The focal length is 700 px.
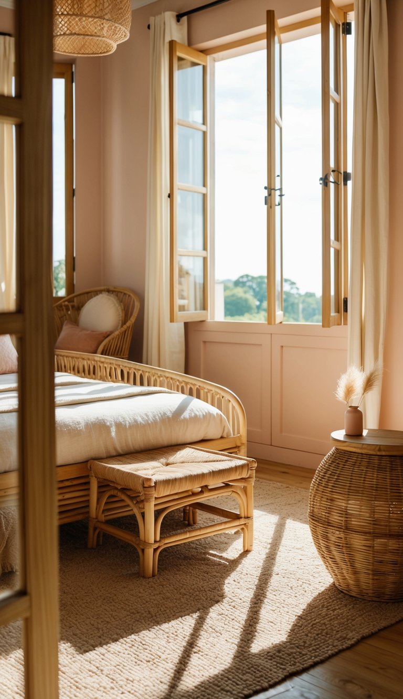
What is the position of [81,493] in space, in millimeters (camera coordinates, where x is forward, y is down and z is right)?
(2576, 532, -444)

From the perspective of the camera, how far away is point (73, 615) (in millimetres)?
2086

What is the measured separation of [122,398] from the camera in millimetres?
3008

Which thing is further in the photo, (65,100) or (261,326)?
(65,100)

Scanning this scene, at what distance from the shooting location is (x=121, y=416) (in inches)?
106

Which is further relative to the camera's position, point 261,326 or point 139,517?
point 261,326

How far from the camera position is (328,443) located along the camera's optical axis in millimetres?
4027

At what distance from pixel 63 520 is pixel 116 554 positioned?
0.84ft

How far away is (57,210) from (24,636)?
15.8ft

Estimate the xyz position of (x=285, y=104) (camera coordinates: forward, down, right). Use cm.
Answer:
(520, -183, 62)

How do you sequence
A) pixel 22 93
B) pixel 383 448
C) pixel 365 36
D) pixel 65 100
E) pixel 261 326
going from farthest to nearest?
pixel 65 100 → pixel 261 326 → pixel 365 36 → pixel 383 448 → pixel 22 93

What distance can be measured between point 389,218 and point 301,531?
1.68 metres

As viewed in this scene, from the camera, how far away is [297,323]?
4.16 meters

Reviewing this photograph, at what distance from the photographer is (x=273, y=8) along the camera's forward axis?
4.20 m

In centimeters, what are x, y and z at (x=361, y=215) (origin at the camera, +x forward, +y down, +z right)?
(363, -70, 83)

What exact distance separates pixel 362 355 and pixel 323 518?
5.18 ft

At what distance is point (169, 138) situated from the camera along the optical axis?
4.43 m

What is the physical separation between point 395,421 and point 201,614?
6.08 feet

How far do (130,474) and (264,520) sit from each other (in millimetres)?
941

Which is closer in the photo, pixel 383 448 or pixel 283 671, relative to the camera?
pixel 283 671

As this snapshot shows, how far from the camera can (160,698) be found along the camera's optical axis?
164 centimetres

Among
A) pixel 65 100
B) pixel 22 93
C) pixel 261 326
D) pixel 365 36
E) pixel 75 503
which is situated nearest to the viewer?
pixel 22 93

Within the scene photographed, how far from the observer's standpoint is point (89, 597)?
2.22 metres
